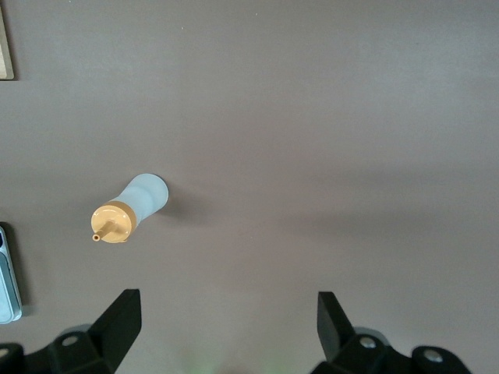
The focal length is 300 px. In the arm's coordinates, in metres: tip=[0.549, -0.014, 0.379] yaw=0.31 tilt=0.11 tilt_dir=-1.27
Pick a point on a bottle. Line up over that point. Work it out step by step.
Bottle: at (144, 196)
Where the gripper would land: (242, 173)
Gap right in the image: about -0.148 m
Gap up in the image: about -0.019 m
Image right, in the arm's axes = (cos(yaw), sin(yaw)) = (cos(0.31), sin(0.31)) = (0.952, 0.305)
Image up, in the arm's axes = (-sin(yaw), cos(yaw)) = (-0.305, 0.952)
Move = gap right * image right + gap up * image up = -0.148 * (0.952, 0.305) + (-0.019) * (-0.305, 0.952) = (-0.135, -0.063) m
Target = tip + move = (0.549, -0.014) + (-0.135, -0.063) = (0.414, -0.077) m
Distance to move = sqrt((-0.135)^2 + (-0.063)^2) = 0.149 m
Lined up before moving (within 0.02 m)? 0.149 >= 0.02, so no
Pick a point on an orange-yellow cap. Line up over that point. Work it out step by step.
Orange-yellow cap: at (115, 220)
Where the gripper would land: (242, 173)
Gap right in the image: about -0.163 m
Gap up in the image: about -0.030 m
Image right, in the arm's axes = (cos(yaw), sin(yaw)) = (cos(0.31), sin(0.31)) = (0.952, 0.305)
Image up, in the arm's axes = (-sin(yaw), cos(yaw)) = (-0.305, 0.952)
Move = gap right * image right + gap up * image up = -0.163 * (0.952, 0.305) + (-0.030) * (-0.305, 0.952) = (-0.146, -0.078) m
Target = tip + move = (0.549, -0.014) + (-0.146, -0.078) = (0.403, -0.092) m
Distance to move = sqrt((-0.146)^2 + (-0.078)^2) = 0.166 m
Lined up before moving (within 0.02 m)? 0.166 >= 0.02, so no
